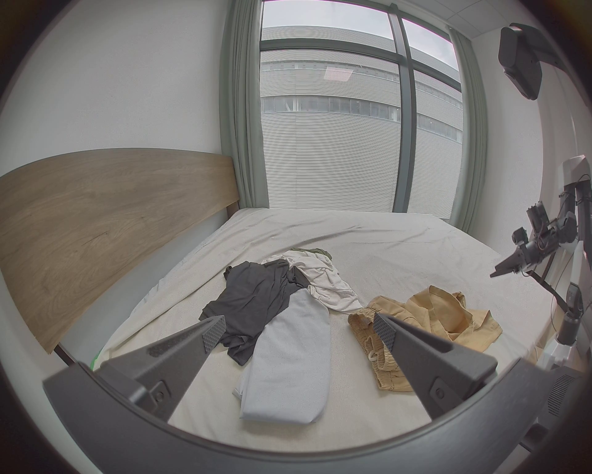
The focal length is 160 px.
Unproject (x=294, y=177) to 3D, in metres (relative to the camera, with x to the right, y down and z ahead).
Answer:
(-0.007, -0.558, 1.443)

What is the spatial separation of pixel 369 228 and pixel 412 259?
0.378 m

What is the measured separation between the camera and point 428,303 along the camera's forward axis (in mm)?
330

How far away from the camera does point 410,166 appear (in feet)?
4.109

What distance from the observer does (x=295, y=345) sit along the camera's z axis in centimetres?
30.6

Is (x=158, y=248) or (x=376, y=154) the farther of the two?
(x=376, y=154)

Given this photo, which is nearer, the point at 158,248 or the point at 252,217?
the point at 158,248

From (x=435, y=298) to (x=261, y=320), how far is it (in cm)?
45.8

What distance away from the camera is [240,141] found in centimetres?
114.6

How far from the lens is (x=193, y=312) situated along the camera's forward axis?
373 millimetres

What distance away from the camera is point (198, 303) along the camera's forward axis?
40.7 centimetres

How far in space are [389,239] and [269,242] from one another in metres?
0.649

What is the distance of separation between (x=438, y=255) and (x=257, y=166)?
138.6cm

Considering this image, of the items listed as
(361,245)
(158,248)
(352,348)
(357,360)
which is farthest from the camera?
(361,245)

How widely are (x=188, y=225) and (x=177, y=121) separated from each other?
569mm

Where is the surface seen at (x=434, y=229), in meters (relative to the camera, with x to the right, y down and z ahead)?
(1.059, -0.059, 0.974)

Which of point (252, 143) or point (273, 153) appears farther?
point (273, 153)

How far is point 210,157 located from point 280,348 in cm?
110.7

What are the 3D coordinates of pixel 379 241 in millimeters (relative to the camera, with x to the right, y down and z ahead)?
(452, 23, 800)

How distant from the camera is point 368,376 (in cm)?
23.8

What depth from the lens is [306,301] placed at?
0.420 meters

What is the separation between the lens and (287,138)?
4.300 feet

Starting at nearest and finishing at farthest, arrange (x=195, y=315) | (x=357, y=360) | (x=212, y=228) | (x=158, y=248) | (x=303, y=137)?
1. (x=357, y=360)
2. (x=195, y=315)
3. (x=158, y=248)
4. (x=212, y=228)
5. (x=303, y=137)
